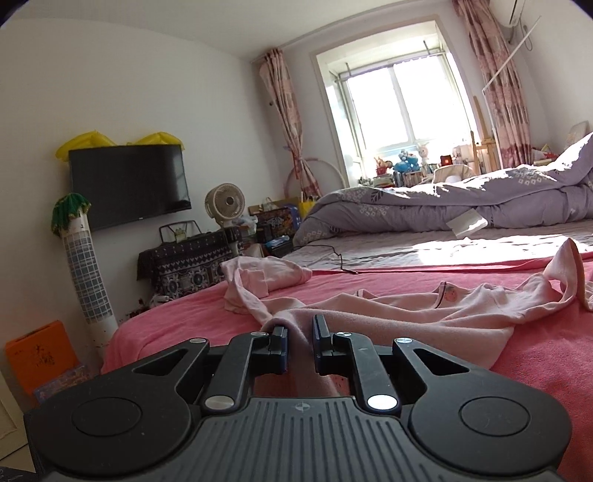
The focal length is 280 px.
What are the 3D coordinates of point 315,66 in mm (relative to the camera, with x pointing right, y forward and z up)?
(144, 2526, 2076)

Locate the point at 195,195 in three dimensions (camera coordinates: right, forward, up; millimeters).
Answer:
(-841, 2031, 476)

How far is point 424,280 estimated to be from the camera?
0.56m

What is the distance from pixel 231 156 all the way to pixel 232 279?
6.815 feet

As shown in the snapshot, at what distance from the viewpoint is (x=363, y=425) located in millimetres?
48

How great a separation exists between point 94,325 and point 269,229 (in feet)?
5.06

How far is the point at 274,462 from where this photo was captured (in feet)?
0.13

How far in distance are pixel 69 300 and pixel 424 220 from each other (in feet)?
6.05

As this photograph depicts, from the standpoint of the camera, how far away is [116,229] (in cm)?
146.1

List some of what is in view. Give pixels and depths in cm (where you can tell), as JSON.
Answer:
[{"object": "pink garment", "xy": [408, 308]}, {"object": "fan", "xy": [224, 202], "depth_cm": 176.5}, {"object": "wall TV", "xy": [130, 182], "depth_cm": 147.2}, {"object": "black cable", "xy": [339, 260]}, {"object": "purple-grey quilt", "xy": [445, 204], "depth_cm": 103.5}]

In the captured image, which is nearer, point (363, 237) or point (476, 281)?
point (476, 281)

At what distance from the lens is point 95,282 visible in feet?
3.59

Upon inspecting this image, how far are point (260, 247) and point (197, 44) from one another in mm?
2156

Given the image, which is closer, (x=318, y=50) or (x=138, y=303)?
(x=138, y=303)

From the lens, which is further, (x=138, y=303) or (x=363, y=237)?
(x=138, y=303)

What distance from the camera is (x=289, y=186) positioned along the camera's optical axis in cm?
303.6

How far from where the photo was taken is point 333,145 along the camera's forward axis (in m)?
2.71

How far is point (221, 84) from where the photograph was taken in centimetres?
231.1
